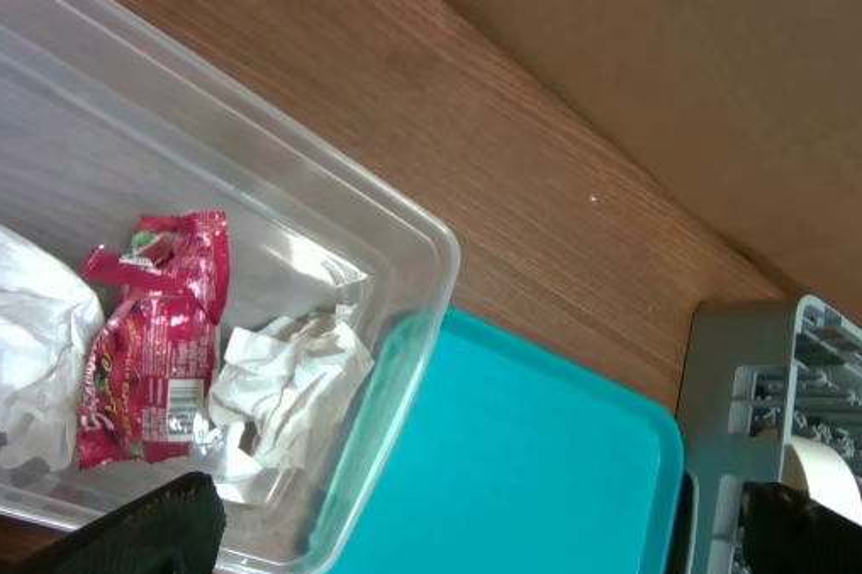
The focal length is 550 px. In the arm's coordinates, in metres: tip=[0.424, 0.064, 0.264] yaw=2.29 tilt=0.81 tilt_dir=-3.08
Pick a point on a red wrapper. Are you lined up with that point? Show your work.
Red wrapper: at (153, 362)
Spot straight below the gripper: (242, 425)
Gap right in the picture ~ -0.045 m
Gap up in the picture ~ 0.032 m
Picture right, in the arm's axes = (cos(yaw), sin(yaw)) = (cos(2.29), sin(2.29)) = (-0.659, 0.752)
Picture up, in the arm's axes = (-sin(yaw), cos(yaw)) = (-0.752, -0.659)
Move = gap right * picture right + gap up * picture up = -0.045 * (-0.659, 0.752) + 0.032 * (-0.752, -0.659) = (0.006, -0.055) m
Goal = tip + move = (0.424, 0.064) + (0.006, -0.055) = (0.430, 0.009) m
Distance to move = sqrt(0.006**2 + (-0.055)**2) = 0.055 m
Lined up (within 0.02 m)? 0.055 >= 0.02, so no
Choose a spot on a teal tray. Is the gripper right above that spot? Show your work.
Teal tray: at (520, 515)
Spot straight below the gripper: (242, 425)
Gap right in the picture ~ 0.203 m
Gap up in the picture ~ -0.072 m
Picture right, in the arm's axes = (cos(yaw), sin(yaw)) = (cos(2.29), sin(2.29)) = (-0.659, 0.752)
Picture up, in the arm's axes = (-sin(yaw), cos(yaw)) = (-0.752, -0.659)
Move = gap right * picture right + gap up * picture up = 0.203 * (-0.659, 0.752) + (-0.072) * (-0.752, -0.659) = (-0.080, 0.200) m
Goal = tip + move = (0.424, 0.064) + (-0.080, 0.200) = (0.344, 0.264) m
Distance to move = sqrt((-0.080)**2 + 0.200**2) = 0.215 m
Lined up (within 0.02 m)? 0.215 >= 0.02, so no
